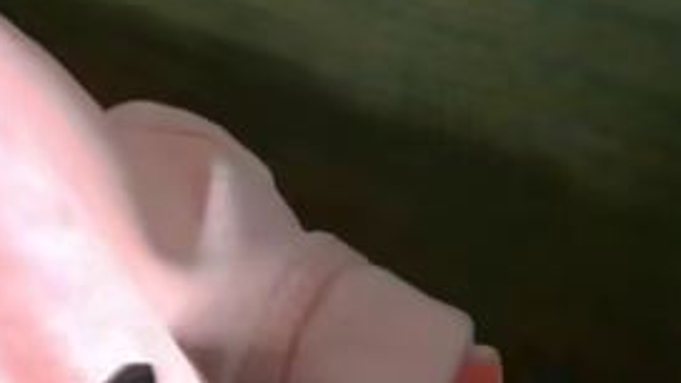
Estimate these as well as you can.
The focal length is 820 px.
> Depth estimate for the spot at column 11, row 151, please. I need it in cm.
Roughly 14.3 centimeters from the viewpoint.
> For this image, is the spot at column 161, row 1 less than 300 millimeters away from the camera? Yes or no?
Yes.
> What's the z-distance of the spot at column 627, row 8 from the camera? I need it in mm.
Its depth is about 135 millimeters.
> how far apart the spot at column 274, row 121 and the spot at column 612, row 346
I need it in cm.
roughly 7.0 centimeters
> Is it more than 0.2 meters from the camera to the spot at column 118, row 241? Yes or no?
No.
